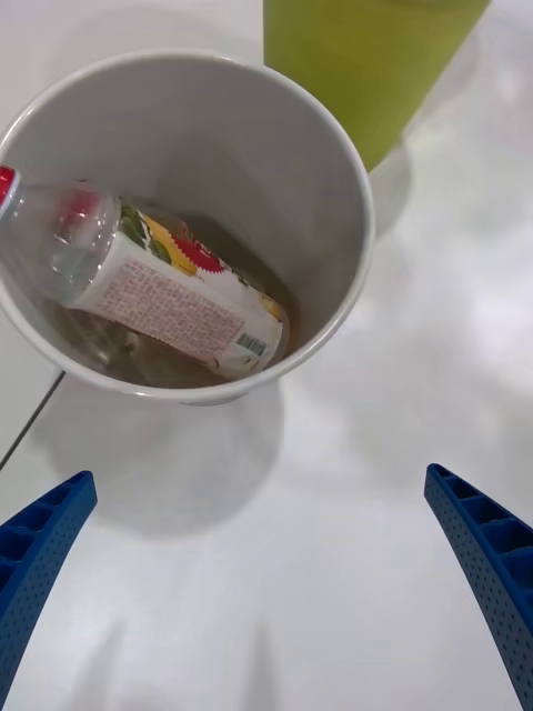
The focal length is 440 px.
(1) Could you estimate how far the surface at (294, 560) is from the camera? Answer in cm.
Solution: ~41 cm.
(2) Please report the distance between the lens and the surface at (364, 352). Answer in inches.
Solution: ~18 in.
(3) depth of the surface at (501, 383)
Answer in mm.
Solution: ~464 mm.
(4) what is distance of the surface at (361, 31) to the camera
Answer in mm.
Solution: ~308 mm.
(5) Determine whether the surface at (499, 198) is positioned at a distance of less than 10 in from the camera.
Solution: No.
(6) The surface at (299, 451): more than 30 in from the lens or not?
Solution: No.
